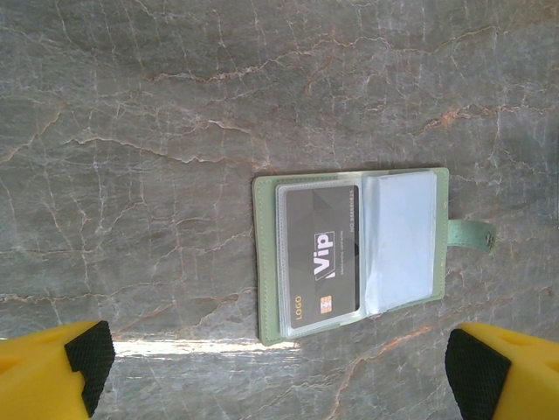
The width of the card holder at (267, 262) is 10.1 cm.
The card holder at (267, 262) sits 20.9 cm from the camera.
